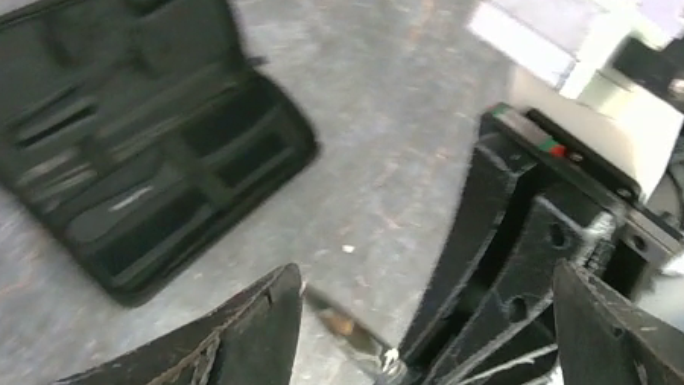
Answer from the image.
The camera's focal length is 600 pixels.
Please say distance from gripper finger tip until the open black zip case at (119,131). I need it in inches.

15.1

